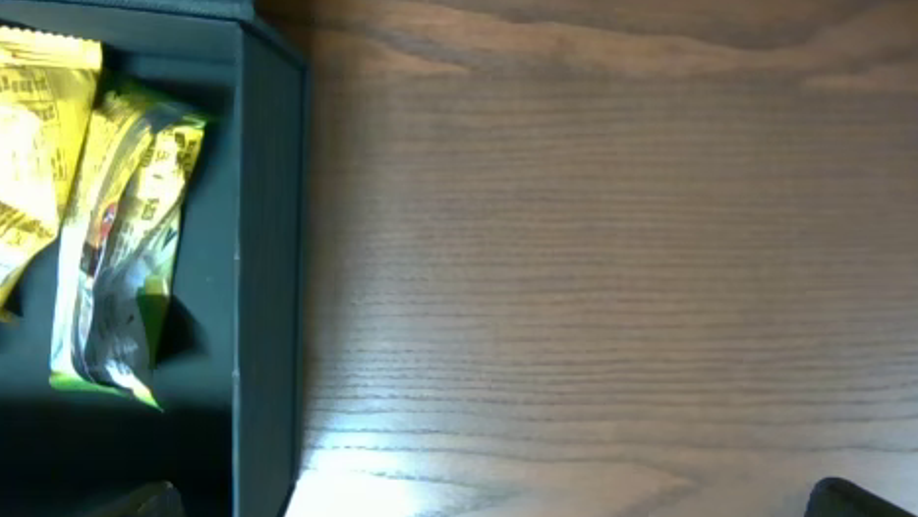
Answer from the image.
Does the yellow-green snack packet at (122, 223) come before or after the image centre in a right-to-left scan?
after
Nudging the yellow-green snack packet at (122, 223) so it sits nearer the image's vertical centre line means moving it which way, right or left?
right
